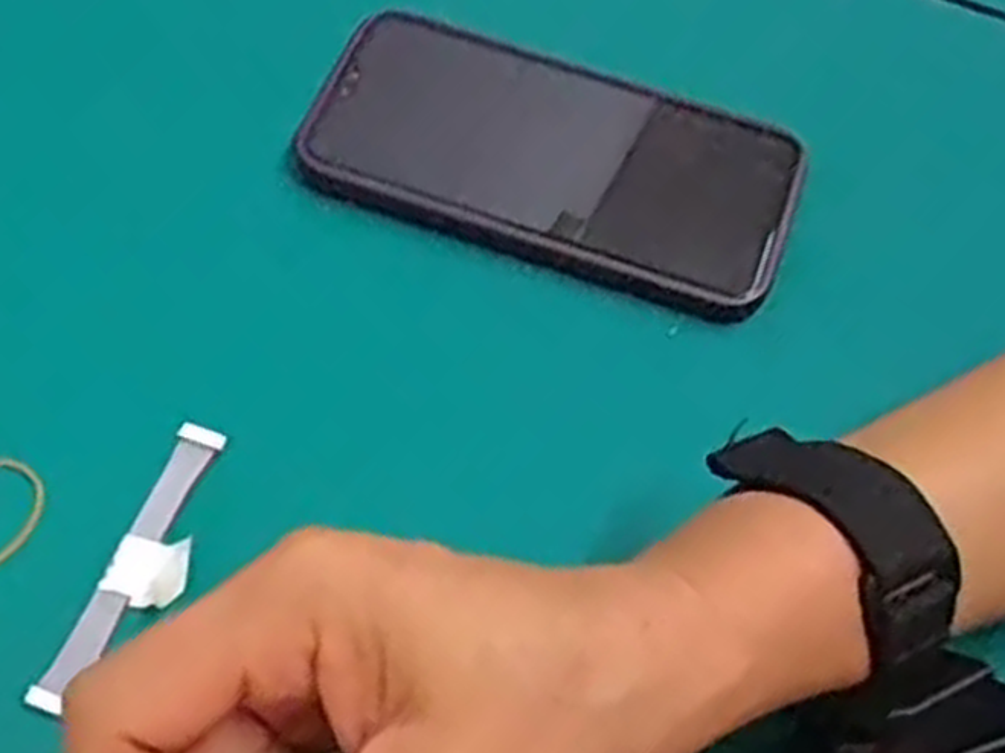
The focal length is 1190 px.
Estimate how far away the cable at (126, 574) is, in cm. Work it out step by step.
Edge pixels: (221, 433), (55, 716)
Actual size ≈ 9.2 cm
Size in pixels = sqrt((221 - 55)^2 + (716 - 433)^2) = 328 px
Depth = focal length * actual size / size in pixels = 1190 * 9.2 / 328 = 33.4 cm
